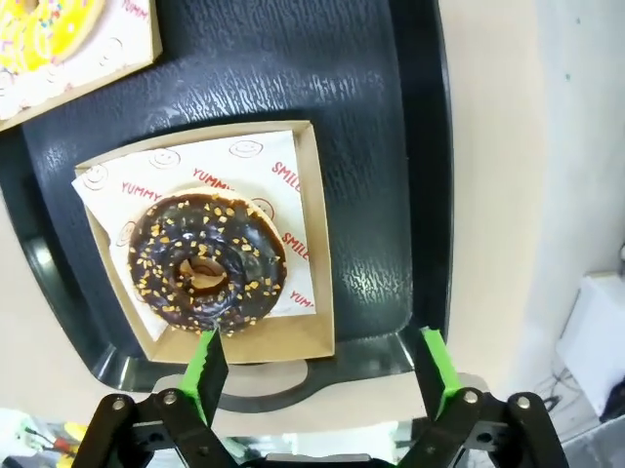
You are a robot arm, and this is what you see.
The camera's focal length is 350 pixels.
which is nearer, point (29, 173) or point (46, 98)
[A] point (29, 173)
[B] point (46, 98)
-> [B] point (46, 98)
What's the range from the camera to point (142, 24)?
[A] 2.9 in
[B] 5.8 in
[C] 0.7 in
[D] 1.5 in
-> [B] 5.8 in
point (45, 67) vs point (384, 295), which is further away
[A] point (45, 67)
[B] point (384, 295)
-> [B] point (384, 295)
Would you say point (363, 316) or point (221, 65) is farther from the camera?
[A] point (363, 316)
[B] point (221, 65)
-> [A] point (363, 316)
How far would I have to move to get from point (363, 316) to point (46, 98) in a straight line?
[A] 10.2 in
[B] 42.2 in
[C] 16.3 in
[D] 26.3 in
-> [A] 10.2 in
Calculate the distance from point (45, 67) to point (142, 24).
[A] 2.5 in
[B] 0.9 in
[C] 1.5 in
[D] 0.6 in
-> [A] 2.5 in
